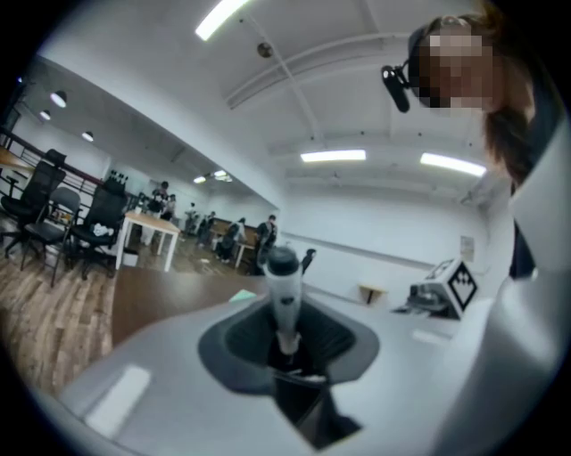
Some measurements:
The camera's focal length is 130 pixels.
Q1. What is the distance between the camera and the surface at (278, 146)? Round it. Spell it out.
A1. Three hundred twenty-seven centimetres.

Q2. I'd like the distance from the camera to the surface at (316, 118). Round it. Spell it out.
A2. Two hundred sixteen centimetres.

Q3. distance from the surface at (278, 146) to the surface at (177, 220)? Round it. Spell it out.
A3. Five hundred fifty-six centimetres.

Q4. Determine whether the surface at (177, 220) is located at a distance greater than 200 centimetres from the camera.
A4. Yep.

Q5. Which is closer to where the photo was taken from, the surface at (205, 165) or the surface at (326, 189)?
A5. The surface at (326, 189).

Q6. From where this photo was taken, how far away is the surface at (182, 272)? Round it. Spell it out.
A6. Two hundred four centimetres.

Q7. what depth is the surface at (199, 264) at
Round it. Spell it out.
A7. Two hundred eighty-one centimetres.

